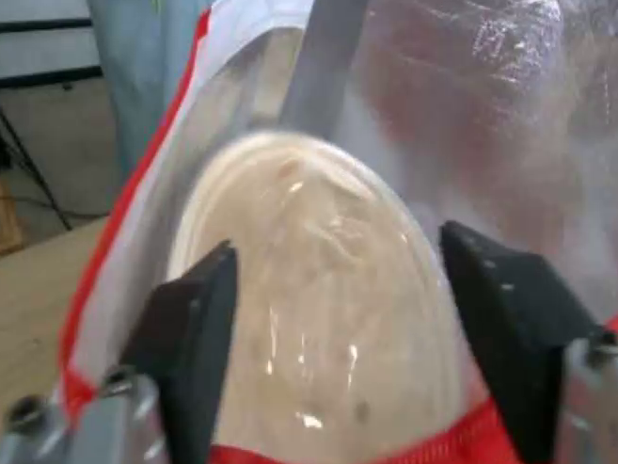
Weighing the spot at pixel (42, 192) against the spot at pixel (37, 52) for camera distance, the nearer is the spot at pixel (42, 192).
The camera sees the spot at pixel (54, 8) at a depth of 2.2 m.
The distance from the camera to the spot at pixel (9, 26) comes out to 2.1 m.
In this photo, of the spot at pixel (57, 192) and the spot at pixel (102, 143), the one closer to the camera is the spot at pixel (57, 192).
